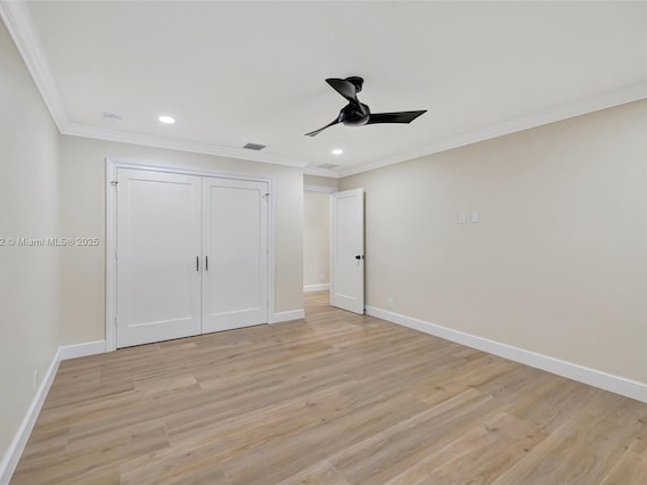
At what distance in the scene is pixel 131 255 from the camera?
3756mm

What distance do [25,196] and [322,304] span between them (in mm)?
4832

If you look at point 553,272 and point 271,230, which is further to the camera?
point 271,230

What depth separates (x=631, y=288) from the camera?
2.73 metres

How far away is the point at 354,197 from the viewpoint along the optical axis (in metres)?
5.49

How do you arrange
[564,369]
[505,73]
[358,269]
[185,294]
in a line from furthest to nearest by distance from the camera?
[358,269] > [185,294] > [564,369] > [505,73]

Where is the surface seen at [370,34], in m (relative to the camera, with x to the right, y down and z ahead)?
(0.29, -1.29, 1.95)

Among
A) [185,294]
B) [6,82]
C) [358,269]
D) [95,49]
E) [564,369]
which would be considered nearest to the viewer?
[6,82]

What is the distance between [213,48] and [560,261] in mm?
3557

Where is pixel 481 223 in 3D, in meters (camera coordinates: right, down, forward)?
(1.89, -0.23, 3.81)

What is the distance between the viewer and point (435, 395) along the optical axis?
8.91 feet

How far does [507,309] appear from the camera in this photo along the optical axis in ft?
11.7

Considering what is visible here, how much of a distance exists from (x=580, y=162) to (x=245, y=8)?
3150 millimetres

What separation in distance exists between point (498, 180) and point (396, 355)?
7.59ft

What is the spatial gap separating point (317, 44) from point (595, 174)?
2.74 m

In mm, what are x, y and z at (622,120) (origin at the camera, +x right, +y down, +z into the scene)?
(2572, -1055, 2763)

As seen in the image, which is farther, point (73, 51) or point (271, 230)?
point (271, 230)

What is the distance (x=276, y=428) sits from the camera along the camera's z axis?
222 cm

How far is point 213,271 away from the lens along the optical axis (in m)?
4.33

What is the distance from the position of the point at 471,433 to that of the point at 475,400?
50 cm

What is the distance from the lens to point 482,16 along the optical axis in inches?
71.1

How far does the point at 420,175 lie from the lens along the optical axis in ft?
14.9

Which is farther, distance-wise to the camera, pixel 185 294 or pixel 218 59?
pixel 185 294
